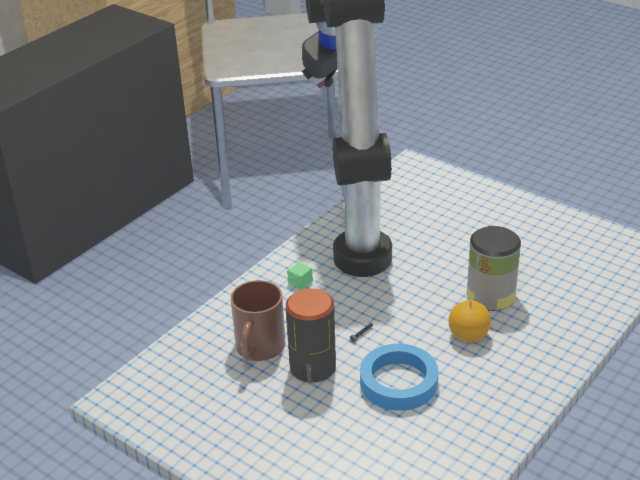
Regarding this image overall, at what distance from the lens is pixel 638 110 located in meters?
3.676

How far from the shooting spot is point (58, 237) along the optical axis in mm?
2987

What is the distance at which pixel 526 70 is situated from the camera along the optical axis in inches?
155.58

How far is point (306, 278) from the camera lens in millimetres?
1604

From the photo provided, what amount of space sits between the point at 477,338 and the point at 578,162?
6.809ft

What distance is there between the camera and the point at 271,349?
147.4 cm

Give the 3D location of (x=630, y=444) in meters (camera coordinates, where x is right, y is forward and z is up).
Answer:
(0.726, 2.418, -0.478)

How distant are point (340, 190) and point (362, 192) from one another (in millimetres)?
1775

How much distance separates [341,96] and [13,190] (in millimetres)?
1550

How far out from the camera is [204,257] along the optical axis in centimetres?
306.1

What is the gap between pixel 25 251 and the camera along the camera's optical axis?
2.914 metres

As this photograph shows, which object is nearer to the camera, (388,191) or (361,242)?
(361,242)

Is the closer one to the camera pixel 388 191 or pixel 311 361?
pixel 311 361

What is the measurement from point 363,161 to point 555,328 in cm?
37.3

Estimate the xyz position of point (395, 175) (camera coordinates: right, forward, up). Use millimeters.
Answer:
(136, 1863, 116)

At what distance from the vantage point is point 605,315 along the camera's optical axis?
1.535 m

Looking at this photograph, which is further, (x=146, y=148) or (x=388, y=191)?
(x=146, y=148)

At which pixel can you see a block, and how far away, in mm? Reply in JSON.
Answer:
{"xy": [300, 275], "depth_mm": 1592}
